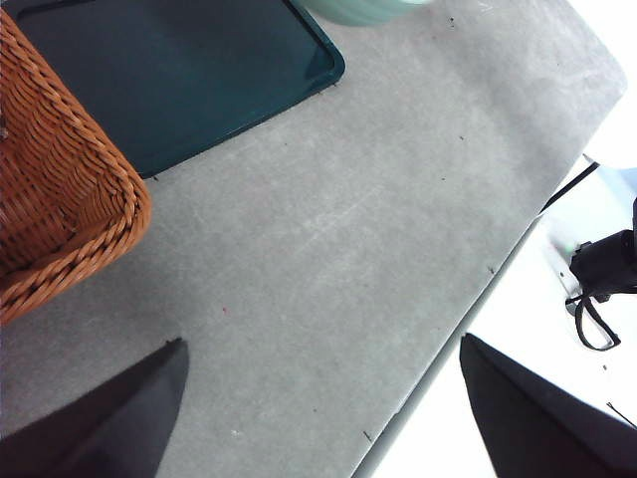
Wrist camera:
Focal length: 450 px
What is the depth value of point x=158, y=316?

About 30.1 cm.

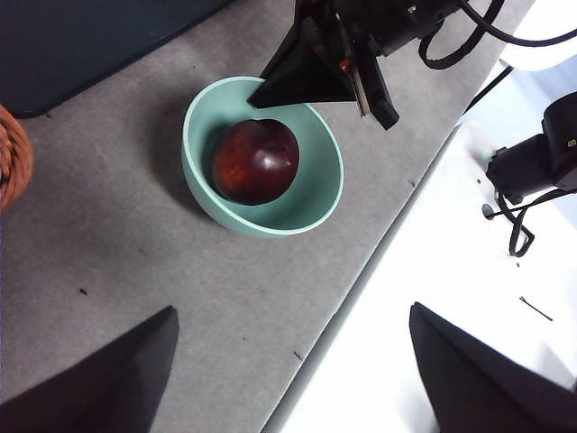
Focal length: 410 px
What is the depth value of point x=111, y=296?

About 26.7 cm.

